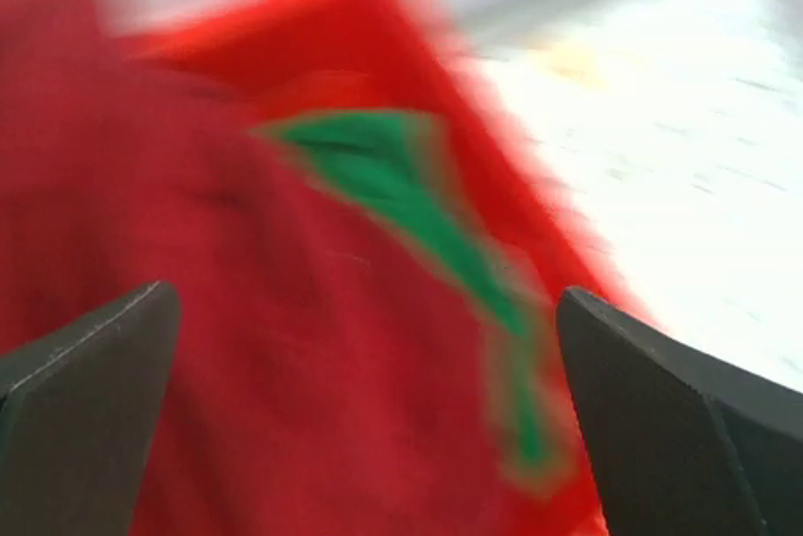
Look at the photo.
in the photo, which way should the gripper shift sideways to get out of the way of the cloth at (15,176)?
right
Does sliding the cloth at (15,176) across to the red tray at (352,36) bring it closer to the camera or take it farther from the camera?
farther
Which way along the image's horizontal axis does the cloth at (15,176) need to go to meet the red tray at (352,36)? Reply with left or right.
right
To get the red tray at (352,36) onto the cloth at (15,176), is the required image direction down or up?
down
